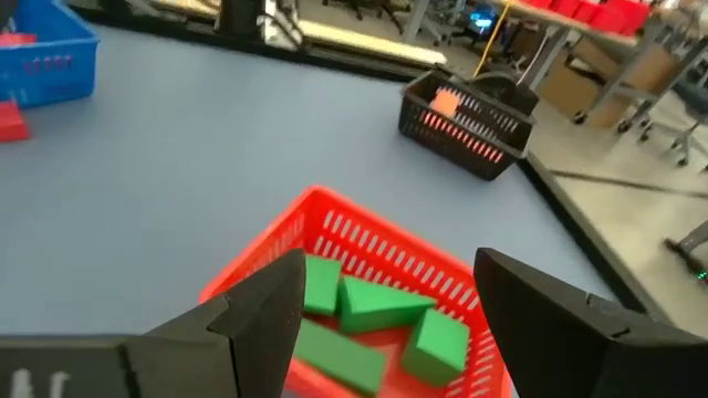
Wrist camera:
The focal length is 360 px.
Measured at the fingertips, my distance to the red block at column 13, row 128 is 31.7cm.
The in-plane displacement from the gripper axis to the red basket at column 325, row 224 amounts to 3.1cm to the left and 4.9cm down.
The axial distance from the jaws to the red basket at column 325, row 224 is 13.6cm.
